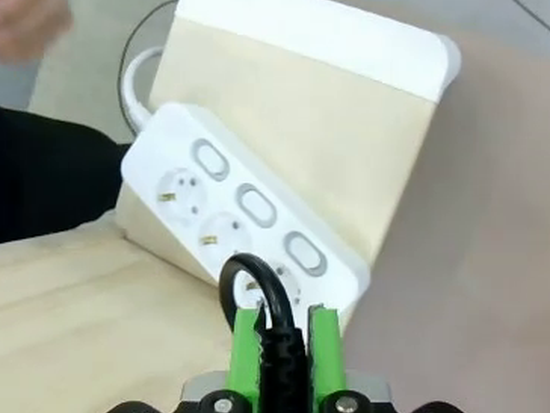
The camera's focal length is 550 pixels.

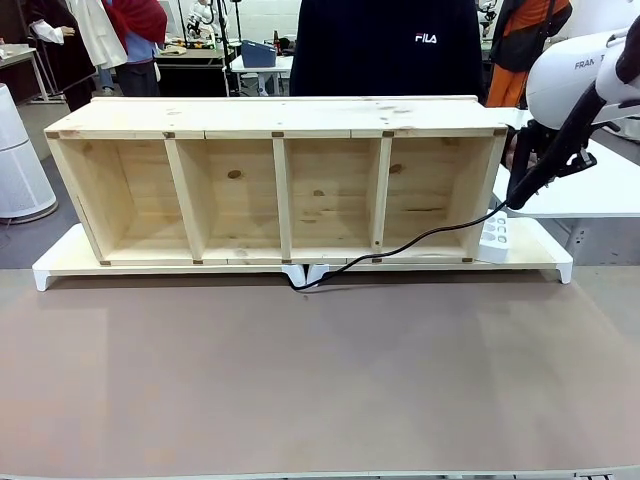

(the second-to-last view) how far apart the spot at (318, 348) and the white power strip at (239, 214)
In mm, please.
around 222 millimeters
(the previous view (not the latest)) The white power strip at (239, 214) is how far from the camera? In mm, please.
around 344 millimeters
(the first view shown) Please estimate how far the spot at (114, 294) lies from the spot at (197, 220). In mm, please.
around 75 millimeters
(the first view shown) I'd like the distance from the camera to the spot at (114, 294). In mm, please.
around 325 millimeters
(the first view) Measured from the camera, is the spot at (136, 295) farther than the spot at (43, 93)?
no
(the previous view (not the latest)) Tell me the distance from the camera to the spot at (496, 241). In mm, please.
around 371 millimeters
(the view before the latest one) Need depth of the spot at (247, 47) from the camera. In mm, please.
around 372 millimeters
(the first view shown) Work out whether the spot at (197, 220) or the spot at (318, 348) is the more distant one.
the spot at (197, 220)
